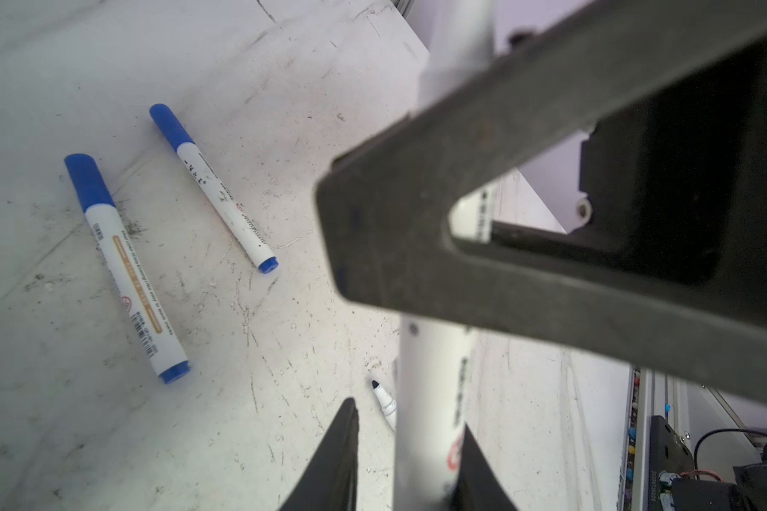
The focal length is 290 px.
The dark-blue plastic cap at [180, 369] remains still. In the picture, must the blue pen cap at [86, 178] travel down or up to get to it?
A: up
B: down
B
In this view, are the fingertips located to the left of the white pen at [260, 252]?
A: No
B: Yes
A
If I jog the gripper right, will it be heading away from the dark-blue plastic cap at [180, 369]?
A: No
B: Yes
B
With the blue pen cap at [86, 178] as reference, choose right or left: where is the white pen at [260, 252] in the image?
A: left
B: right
B
